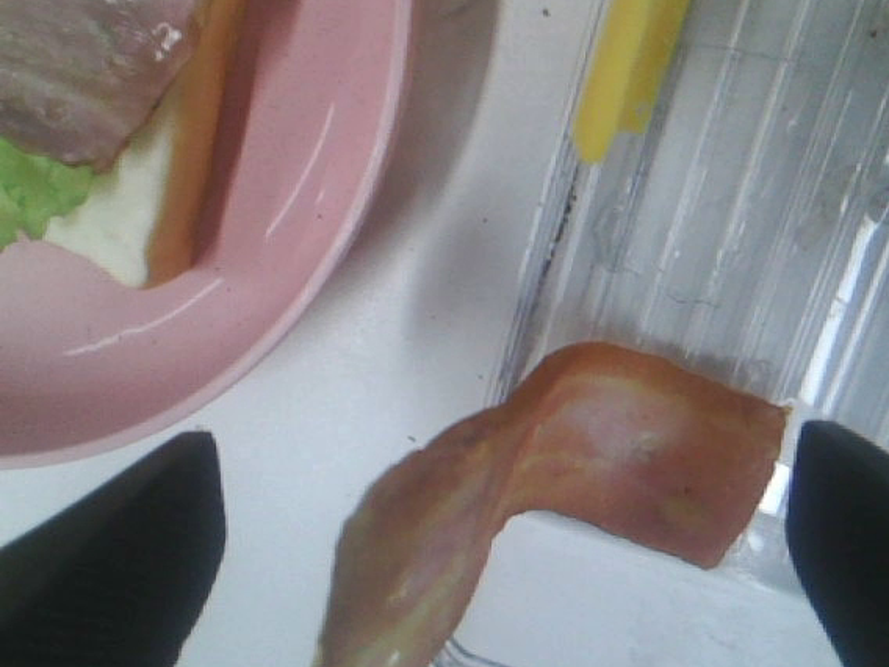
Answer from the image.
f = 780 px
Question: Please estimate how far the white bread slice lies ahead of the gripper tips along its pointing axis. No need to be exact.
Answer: Roughly 54 mm

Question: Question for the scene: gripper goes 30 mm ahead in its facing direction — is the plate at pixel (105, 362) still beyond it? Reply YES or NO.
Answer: YES

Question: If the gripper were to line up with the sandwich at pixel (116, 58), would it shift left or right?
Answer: Left

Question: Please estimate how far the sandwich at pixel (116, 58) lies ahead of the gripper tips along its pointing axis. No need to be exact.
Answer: Roughly 52 mm

